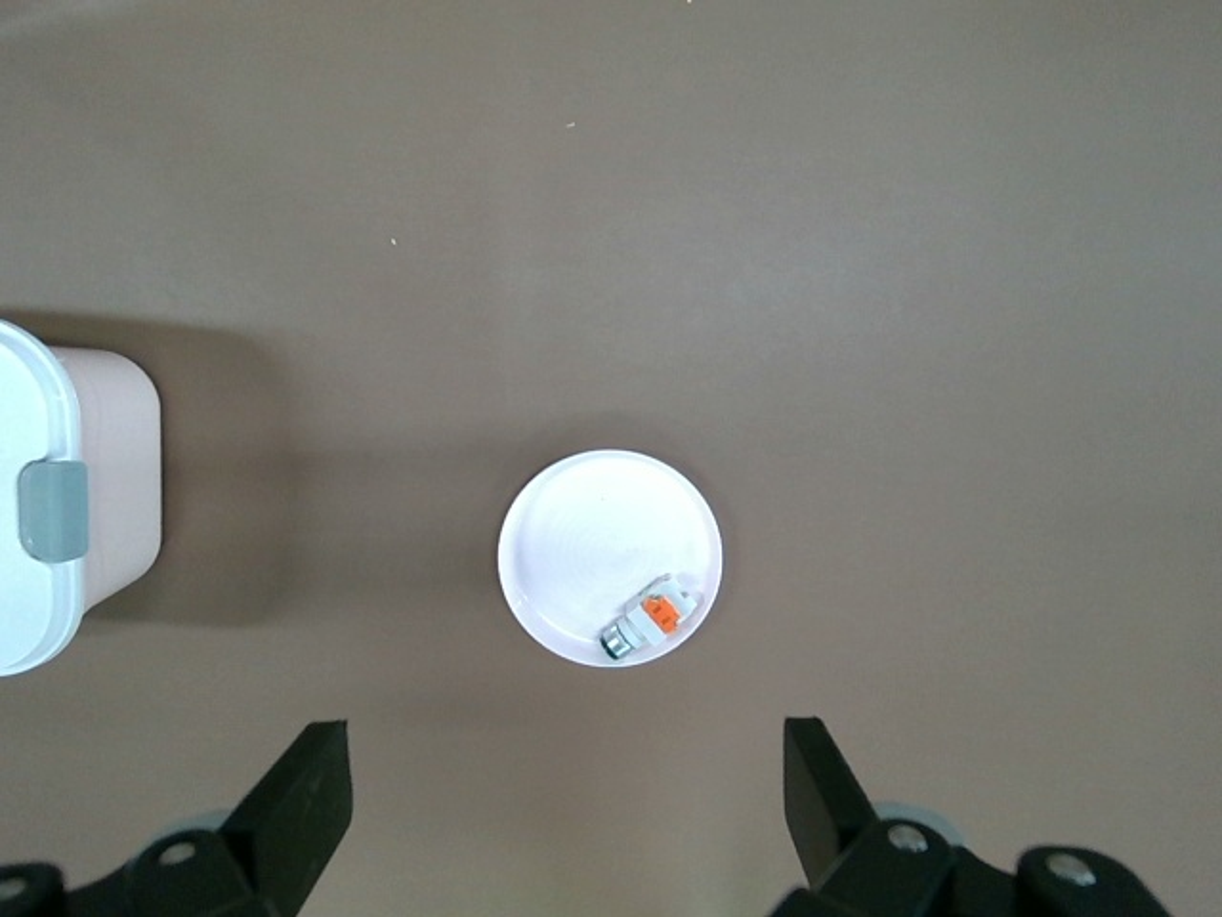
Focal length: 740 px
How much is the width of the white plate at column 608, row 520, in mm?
183
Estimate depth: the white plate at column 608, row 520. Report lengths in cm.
61.7
